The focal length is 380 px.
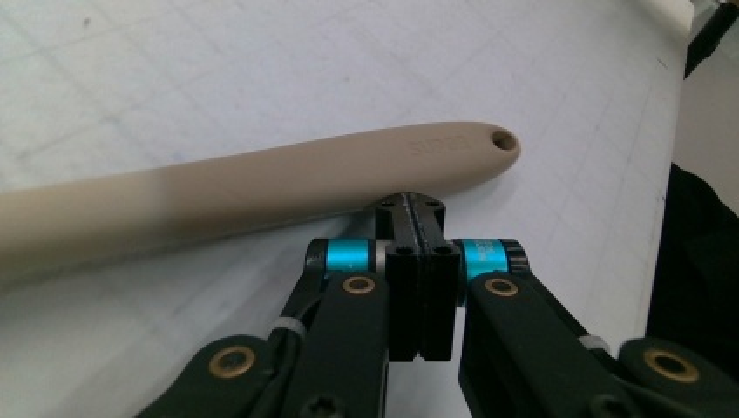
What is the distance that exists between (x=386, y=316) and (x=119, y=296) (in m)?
0.058

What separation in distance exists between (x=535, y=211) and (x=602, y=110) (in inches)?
4.34

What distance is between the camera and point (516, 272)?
0.264 ft

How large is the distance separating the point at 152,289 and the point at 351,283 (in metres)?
0.046

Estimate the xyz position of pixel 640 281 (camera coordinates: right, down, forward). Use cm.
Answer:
(11.7, 3.1, 16.2)

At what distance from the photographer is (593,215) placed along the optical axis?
0.549ft

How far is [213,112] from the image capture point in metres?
0.108

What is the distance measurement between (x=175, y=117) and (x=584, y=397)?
4.28 inches

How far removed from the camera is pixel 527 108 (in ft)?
0.596

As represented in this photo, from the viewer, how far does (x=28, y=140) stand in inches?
3.35

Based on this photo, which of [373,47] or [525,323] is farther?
[373,47]

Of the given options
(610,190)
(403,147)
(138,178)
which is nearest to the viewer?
(138,178)

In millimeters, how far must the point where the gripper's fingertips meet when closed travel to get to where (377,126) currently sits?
42

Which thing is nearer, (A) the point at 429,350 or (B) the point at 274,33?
(A) the point at 429,350

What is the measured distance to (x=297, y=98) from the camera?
0.405 ft

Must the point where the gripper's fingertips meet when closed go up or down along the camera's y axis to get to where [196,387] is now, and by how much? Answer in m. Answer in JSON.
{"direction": "down", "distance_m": 0.017}

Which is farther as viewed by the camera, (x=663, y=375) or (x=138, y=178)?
(x=138, y=178)

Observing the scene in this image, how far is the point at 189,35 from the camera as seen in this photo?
0.381 feet

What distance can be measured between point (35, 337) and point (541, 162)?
17.5cm

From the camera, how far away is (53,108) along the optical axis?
0.090 meters

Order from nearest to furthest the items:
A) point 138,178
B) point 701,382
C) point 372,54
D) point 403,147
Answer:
point 701,382 → point 138,178 → point 403,147 → point 372,54

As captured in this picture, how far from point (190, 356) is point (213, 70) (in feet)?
0.267

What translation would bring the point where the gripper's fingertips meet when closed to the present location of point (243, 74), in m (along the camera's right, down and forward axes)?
(-0.049, -0.050, 0.005)

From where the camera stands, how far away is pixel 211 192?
0.241 ft

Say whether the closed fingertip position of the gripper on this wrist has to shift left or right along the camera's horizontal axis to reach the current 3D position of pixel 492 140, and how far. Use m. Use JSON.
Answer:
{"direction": "right", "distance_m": 0.032}

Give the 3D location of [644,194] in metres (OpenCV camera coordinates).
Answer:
(0.143, -0.008, 0.196)

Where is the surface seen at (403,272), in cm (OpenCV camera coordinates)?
(0.7, 1.3, 7.5)
